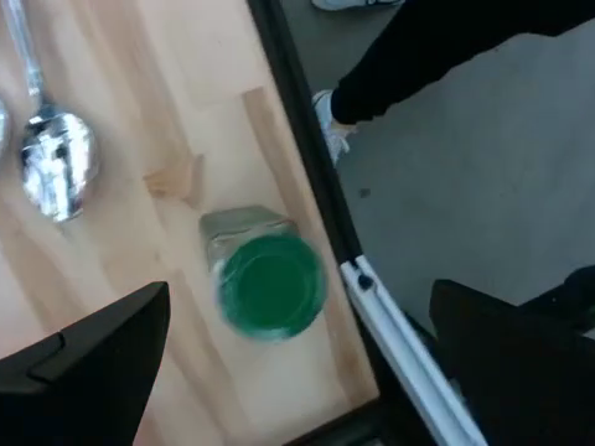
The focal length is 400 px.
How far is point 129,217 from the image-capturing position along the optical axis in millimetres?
235

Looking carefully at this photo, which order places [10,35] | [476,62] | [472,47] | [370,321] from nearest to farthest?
[10,35] < [370,321] < [472,47] < [476,62]

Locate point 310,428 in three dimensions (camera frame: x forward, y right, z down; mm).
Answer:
(292, 9, 150)

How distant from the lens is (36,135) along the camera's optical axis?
20.3 cm

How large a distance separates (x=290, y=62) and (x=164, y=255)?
0.14 m

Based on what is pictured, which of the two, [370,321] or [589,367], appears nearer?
[589,367]

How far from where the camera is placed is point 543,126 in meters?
1.31

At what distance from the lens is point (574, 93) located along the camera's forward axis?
4.342ft

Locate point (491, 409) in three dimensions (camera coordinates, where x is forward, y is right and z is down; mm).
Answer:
(86, 40, 39)

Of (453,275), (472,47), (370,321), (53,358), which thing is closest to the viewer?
(53,358)

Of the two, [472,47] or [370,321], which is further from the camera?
[472,47]

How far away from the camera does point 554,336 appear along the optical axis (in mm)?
75

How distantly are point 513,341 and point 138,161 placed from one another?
0.701ft

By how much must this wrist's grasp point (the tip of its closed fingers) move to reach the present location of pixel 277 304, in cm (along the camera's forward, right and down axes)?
(4.5, -0.9, 1.1)

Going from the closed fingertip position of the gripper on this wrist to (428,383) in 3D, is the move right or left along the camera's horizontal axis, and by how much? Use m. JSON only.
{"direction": "right", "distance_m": 0.075}

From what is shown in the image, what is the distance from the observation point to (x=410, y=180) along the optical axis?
3.898 feet

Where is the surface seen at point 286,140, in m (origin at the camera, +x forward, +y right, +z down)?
(0.258, -0.007, -0.053)

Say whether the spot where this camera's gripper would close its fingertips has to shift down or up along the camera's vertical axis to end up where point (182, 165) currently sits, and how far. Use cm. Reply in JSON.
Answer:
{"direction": "up", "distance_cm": 5.5}

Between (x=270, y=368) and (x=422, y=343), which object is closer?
(x=422, y=343)

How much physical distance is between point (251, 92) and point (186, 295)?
0.13 metres

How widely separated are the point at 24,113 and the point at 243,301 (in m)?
0.17

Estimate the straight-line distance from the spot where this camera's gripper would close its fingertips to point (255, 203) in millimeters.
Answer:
153

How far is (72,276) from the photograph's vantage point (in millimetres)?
230

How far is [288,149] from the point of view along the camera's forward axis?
0.26 m

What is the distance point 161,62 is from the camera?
230 mm

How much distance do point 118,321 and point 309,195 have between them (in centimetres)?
19.9

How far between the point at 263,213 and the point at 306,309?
0.11 metres
